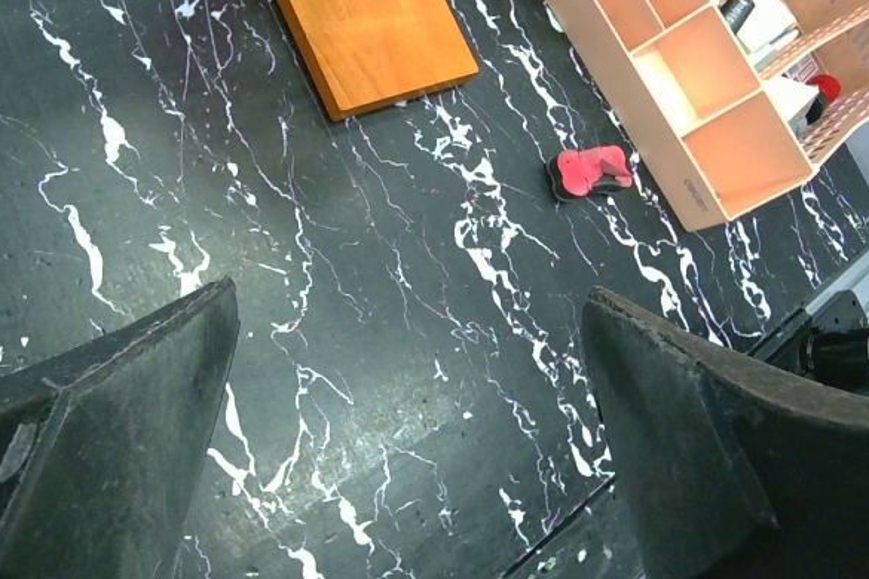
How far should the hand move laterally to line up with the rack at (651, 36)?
right by 19.7 cm
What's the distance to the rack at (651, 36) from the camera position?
48.2 cm
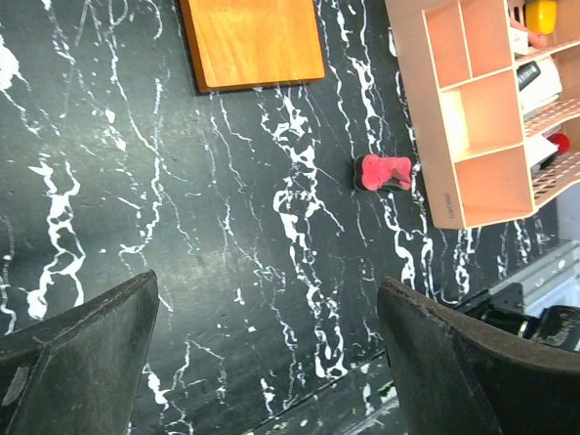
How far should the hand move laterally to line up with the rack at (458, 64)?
right by 19.8 cm
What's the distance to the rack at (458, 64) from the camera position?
40.1 cm
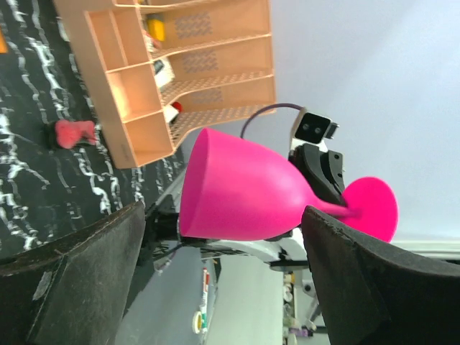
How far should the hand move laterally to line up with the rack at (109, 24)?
left by 16.7 cm
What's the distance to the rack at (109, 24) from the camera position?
40.2 cm
